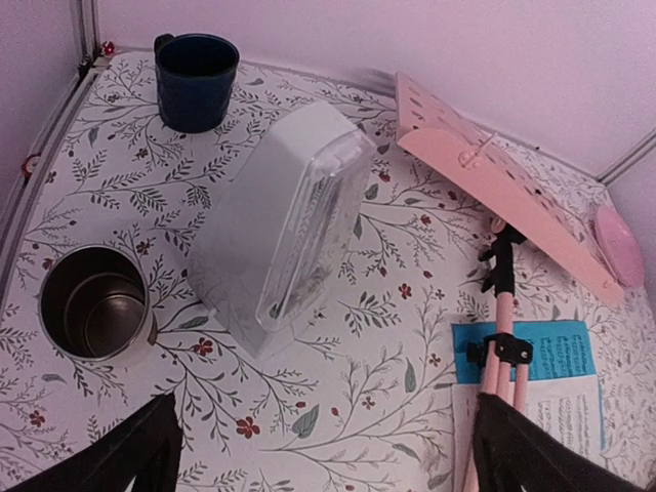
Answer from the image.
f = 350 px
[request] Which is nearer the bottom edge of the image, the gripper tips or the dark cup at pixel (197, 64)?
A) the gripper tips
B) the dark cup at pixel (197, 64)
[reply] A)
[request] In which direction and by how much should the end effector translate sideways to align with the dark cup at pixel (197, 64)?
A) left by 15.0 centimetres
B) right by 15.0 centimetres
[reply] A)
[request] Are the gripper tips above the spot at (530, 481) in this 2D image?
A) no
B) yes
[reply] B)
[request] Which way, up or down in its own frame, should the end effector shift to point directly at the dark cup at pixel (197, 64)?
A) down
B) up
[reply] B)
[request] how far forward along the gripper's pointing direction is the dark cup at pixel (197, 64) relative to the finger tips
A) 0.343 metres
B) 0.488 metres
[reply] A)
